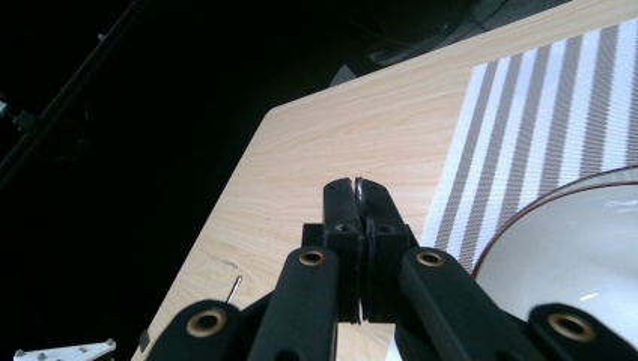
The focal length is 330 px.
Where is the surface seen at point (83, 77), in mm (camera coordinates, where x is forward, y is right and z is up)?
(966, -699, 306)

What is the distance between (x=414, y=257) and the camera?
0.071 metres

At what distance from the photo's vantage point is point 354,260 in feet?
0.259

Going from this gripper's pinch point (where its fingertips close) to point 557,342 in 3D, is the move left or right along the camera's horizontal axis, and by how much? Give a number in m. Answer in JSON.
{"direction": "right", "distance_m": 0.028}

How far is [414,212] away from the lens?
305 millimetres

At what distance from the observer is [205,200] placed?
1238 mm

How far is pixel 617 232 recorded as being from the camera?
0.142 m

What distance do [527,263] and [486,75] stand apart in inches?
9.27

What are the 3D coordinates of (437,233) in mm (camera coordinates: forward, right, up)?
(276, 100, -45)

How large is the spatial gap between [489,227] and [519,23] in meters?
0.232

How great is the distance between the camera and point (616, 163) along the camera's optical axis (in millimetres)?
211

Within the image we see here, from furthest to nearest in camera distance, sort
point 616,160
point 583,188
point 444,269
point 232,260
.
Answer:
point 232,260 > point 616,160 > point 583,188 > point 444,269

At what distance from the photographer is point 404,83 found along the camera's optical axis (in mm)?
425

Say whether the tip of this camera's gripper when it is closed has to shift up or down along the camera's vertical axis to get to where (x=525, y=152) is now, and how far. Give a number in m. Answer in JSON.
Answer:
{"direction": "up", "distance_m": 0.028}

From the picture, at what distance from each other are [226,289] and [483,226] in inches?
14.17

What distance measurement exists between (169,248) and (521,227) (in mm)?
1200

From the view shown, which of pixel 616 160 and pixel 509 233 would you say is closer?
pixel 509 233

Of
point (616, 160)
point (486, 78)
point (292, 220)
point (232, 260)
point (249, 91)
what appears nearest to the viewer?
point (616, 160)

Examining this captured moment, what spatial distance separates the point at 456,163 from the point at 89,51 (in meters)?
1.123

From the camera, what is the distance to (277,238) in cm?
44.4

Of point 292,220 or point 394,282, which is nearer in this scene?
point 394,282

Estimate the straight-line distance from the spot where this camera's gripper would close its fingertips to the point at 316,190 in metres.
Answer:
0.326

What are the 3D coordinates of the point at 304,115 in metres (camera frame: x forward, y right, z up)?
(0.589, -0.025, 0.117)

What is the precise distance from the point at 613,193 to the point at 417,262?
0.129m

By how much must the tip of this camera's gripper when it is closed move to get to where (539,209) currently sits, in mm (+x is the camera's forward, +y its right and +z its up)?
(45, 98, -8)

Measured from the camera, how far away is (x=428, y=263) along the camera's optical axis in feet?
0.225

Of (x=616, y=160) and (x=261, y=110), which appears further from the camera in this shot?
(x=261, y=110)
